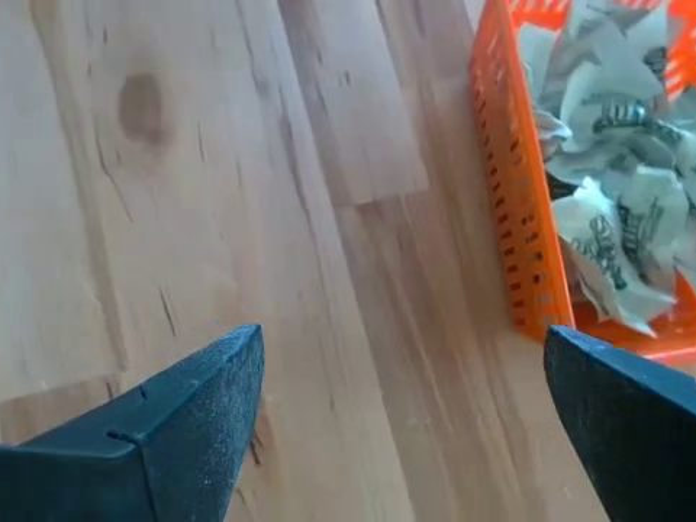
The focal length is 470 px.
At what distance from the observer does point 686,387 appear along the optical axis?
0.235ft

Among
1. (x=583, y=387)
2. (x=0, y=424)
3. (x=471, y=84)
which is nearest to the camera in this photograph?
(x=583, y=387)

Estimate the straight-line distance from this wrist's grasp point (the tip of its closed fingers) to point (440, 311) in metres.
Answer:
0.090

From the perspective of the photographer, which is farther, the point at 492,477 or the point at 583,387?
the point at 492,477

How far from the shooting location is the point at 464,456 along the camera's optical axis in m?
0.185

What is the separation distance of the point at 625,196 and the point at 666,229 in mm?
18

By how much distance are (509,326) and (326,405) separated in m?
0.083

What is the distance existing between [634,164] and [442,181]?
0.074m

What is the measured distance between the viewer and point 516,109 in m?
0.159

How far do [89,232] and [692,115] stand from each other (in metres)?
0.237

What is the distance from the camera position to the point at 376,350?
0.621ft

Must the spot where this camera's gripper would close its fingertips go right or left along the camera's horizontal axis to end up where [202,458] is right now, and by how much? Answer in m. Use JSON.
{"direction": "left", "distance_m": 0.038}

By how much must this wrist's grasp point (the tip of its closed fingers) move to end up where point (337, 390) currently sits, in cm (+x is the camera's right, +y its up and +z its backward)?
(-1.9, -3.2, -7.6)

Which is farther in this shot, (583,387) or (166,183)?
(166,183)

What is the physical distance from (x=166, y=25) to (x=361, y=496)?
0.687 ft

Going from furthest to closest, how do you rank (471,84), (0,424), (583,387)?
(471,84), (0,424), (583,387)

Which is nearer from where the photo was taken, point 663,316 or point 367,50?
point 663,316

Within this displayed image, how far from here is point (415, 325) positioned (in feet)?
0.633

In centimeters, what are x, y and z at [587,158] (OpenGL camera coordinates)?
(9.0, 3.9, -17.4)

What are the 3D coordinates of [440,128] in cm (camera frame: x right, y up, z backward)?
(4.2, 6.0, -21.2)

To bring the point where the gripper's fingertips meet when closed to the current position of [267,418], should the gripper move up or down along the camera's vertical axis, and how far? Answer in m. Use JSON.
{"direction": "down", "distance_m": 0.040}

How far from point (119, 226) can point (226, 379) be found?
0.126m

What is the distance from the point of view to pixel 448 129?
21.2 cm

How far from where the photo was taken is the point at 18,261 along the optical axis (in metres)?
0.178

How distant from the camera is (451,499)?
0.182 m

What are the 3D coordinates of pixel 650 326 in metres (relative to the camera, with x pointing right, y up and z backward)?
(0.115, -0.025, -0.174)

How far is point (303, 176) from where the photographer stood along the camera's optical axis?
7.84 inches
